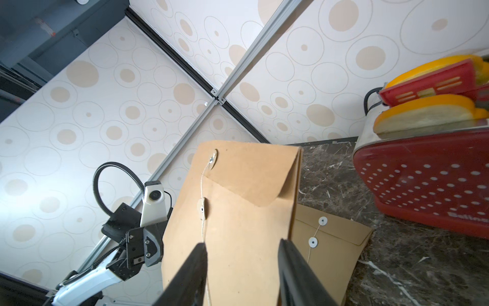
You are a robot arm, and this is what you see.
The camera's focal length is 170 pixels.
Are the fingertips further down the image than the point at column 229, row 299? no
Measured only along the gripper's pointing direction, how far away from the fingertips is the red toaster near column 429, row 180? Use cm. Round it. about 14 centimetres
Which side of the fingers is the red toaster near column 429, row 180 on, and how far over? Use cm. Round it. right by 26 centimetres
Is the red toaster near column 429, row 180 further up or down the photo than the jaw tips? up
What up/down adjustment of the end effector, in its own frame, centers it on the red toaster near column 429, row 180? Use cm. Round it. down by 5 centimetres
